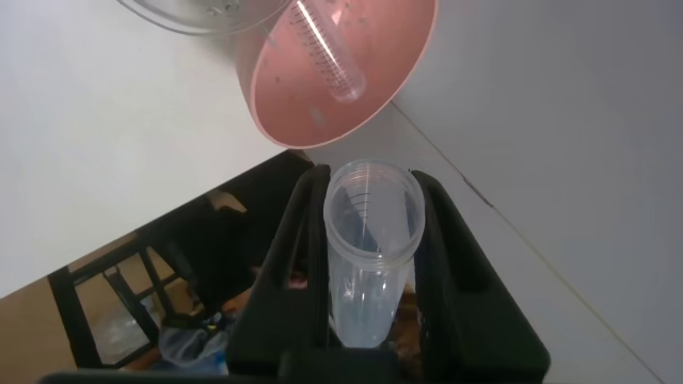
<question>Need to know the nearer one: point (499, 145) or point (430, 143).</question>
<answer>Point (499, 145).</answer>
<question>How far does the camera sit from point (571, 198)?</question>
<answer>30.2 centimeters.</answer>
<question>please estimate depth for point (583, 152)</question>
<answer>27.2 centimeters.</answer>
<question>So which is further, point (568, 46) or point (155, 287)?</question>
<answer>Point (155, 287).</answer>
